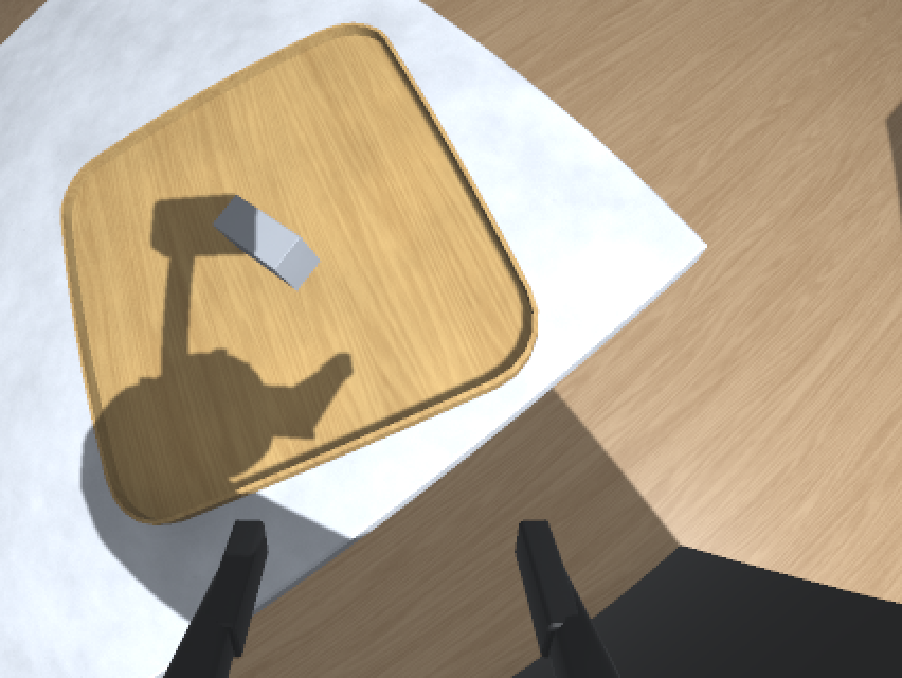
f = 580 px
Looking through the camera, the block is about 31.9 centimeters away.
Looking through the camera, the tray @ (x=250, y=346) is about 34.7 centimeters away.
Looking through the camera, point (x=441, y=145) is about 35.1 centimeters away.
